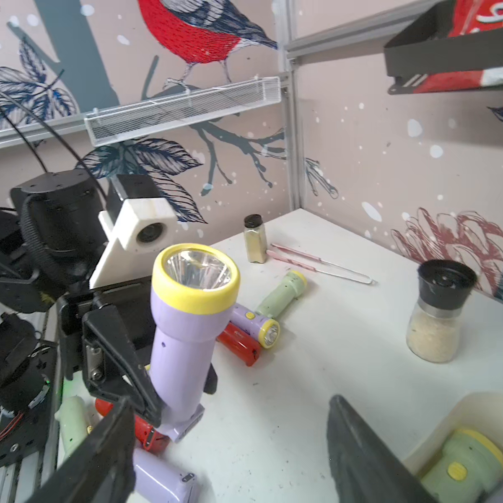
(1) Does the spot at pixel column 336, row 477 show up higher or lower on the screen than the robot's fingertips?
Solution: Lower
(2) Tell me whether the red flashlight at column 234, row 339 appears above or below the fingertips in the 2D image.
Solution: Above
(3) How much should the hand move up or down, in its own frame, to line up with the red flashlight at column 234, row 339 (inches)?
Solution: Down 9.4 inches
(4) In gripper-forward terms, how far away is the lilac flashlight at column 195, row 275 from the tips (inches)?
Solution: 2.6 inches
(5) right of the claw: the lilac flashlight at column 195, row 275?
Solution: No
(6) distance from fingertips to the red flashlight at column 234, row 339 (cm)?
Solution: 37.2 centimeters
